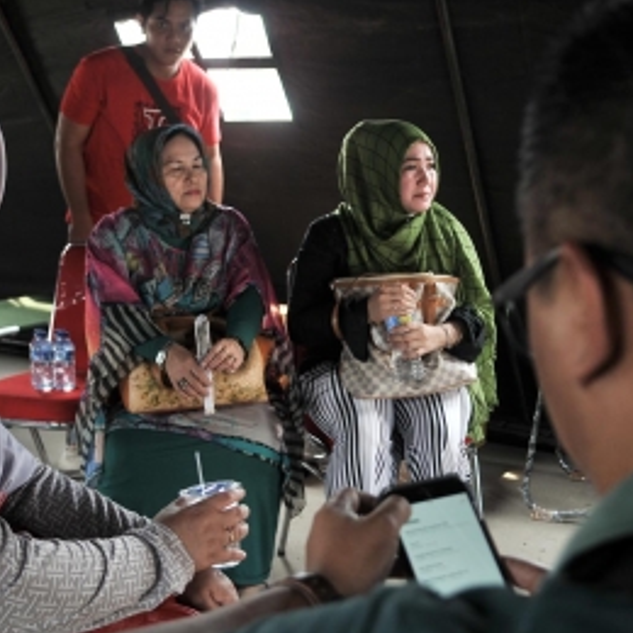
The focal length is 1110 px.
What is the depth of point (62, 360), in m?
3.76
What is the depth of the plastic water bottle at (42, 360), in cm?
370.9
